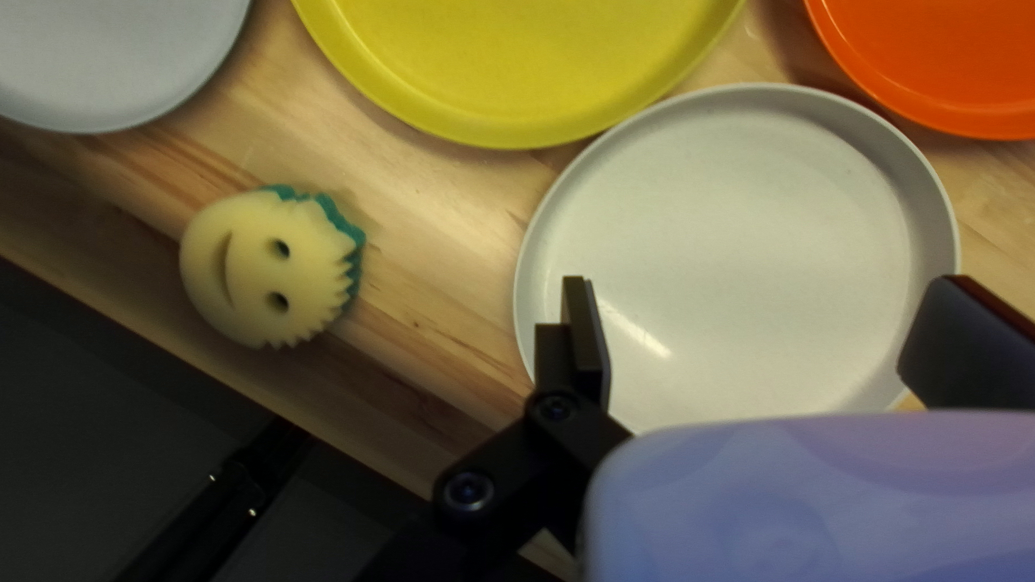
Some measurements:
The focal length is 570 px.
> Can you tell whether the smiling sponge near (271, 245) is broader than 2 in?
Yes.
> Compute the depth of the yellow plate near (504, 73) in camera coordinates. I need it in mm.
322 mm.
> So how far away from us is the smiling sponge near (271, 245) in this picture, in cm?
33.8 cm.
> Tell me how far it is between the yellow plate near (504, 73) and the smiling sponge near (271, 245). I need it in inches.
6.6 in.
